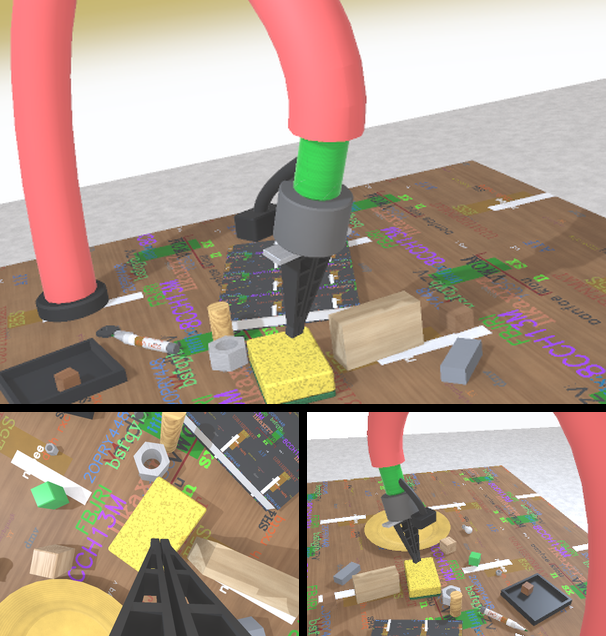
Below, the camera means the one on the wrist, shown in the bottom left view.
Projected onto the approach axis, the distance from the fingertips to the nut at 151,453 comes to 0.074 m.
